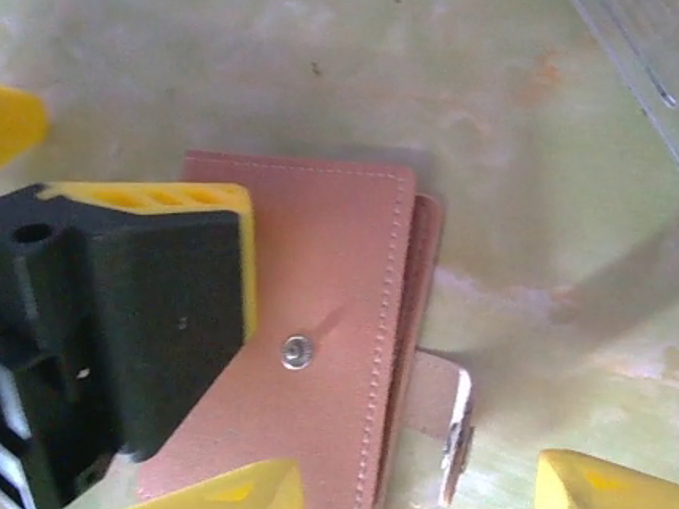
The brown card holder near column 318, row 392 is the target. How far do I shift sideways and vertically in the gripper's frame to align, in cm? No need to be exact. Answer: left by 3, down by 4
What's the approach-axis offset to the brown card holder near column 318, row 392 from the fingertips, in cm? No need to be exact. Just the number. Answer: 7
